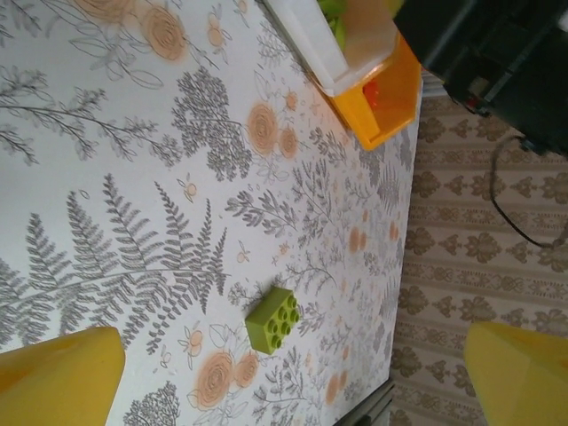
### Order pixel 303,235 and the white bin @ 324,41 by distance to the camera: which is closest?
the white bin @ 324,41

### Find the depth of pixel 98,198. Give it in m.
roughly 0.167 metres

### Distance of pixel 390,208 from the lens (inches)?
roughly 25.6 inches

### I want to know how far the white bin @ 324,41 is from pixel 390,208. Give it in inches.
roughly 17.1 inches

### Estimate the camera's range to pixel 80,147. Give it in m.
roughly 0.158 metres

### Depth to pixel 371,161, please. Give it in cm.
roughly 53.4 centimetres

